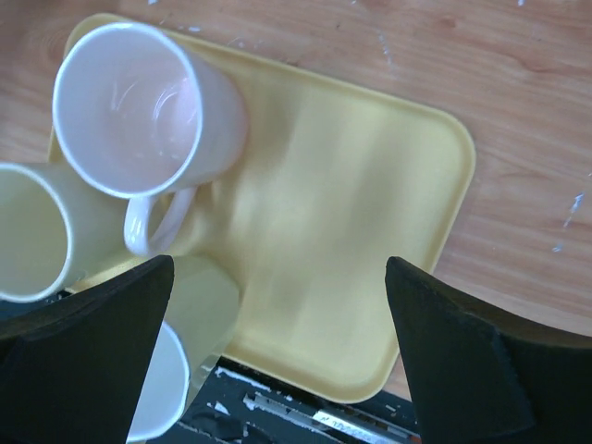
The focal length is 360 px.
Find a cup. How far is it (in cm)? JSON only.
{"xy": [50, 240], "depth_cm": 25.9}
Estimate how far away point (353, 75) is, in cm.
24.7
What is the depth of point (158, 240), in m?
0.23
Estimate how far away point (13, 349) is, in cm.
6.5
